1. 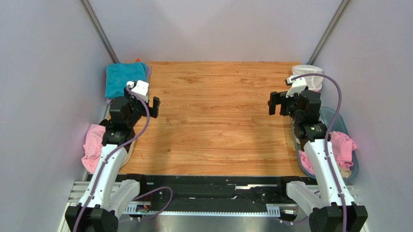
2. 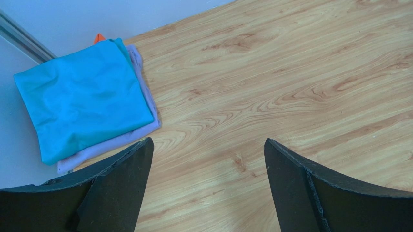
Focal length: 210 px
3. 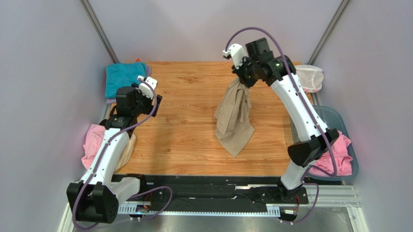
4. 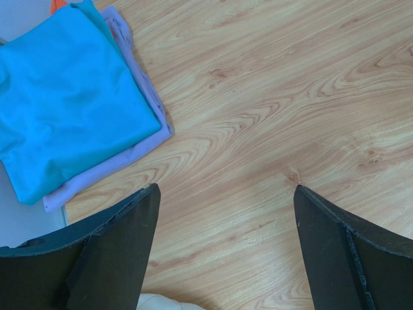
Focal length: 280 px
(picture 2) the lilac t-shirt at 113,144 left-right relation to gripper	left
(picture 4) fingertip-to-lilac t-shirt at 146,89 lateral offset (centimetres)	12 to the left
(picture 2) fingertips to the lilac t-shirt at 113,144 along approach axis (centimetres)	14
